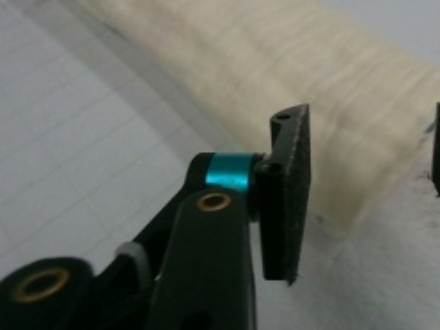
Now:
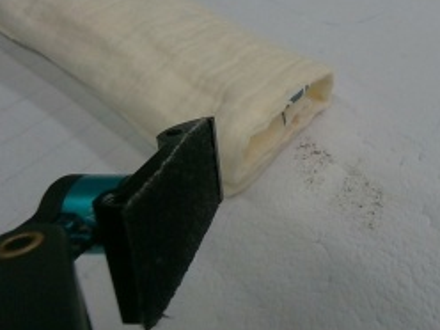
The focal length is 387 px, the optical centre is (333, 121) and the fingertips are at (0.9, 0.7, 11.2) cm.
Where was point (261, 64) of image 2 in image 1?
[384, 76]
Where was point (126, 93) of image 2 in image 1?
[223, 101]
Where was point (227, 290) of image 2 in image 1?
out of view
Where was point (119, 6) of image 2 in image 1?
out of view
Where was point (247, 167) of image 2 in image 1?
[366, 208]
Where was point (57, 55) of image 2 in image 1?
[148, 47]
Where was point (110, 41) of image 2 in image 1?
[207, 36]
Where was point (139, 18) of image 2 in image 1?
[238, 8]
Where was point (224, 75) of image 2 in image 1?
[339, 89]
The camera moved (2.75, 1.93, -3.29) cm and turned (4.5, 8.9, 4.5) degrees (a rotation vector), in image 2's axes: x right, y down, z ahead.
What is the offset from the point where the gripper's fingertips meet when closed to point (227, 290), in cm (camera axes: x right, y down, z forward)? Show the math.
In image 1: out of view, so can't triangulate
Depth ≈ 13.8 cm
Right of the camera = (x - centre x) * depth / focal length = (227 - 333) * 13.8 / 387 = -3.8 cm
Down from the camera = (y - centre y) * depth / focal length = (290 - 121) * 13.8 / 387 = 6.0 cm
From the fingertips = (right, down, depth) - fingertips = (-3.8, 6.0, 13.8) - (0.9, 0.7, 11.2) = (-4.7, 5.3, 2.6) cm
Between the fingers? no
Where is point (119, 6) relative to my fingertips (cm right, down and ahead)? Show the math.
In image 1: out of view, so can't triangulate
Depth ≈ 20.1 cm
Right of the camera ≈ -11.2 cm
Down from the camera ≈ -6.1 cm
From the fingertips = (right, down, depth) - fingertips = (-11.2, -6.1, 20.1) - (0.9, 0.7, 11.2) = (-12.1, -6.8, 8.9) cm
Between the fingers? no
